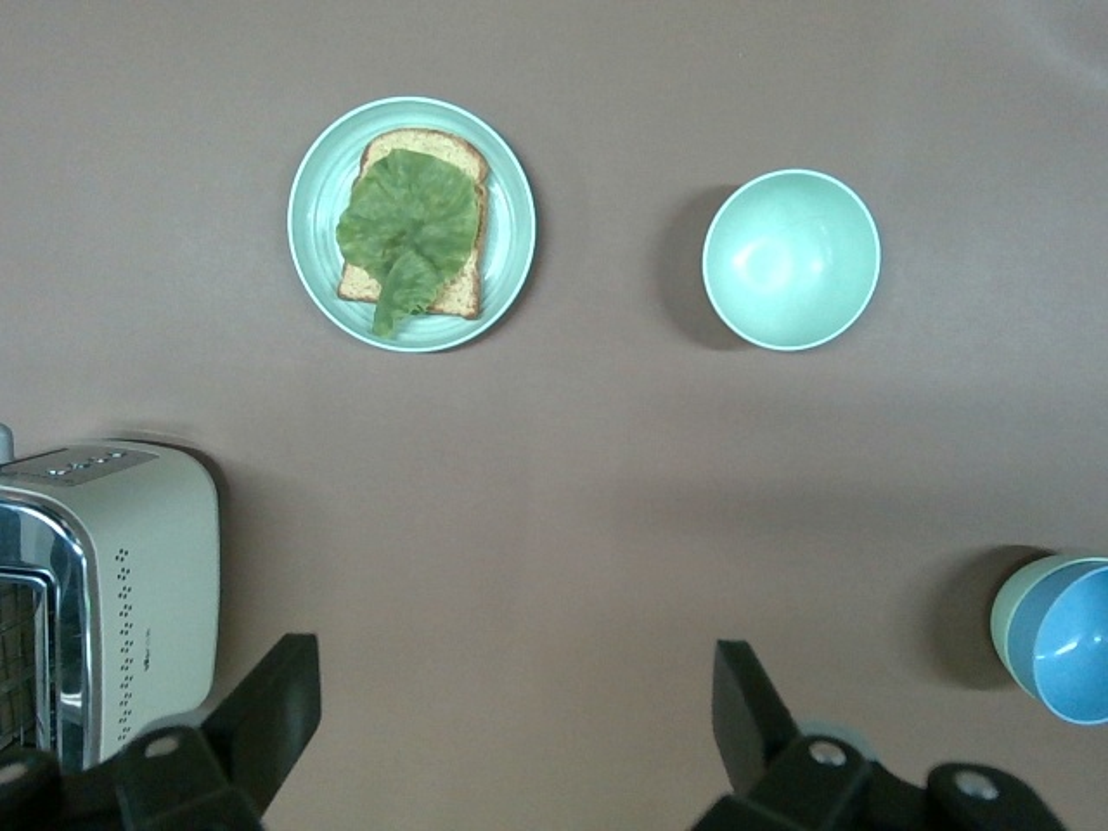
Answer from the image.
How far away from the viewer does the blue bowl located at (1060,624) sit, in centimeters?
56.5
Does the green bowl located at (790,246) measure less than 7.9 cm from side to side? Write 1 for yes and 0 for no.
0
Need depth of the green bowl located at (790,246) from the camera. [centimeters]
54.8
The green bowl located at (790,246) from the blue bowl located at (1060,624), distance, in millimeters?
394
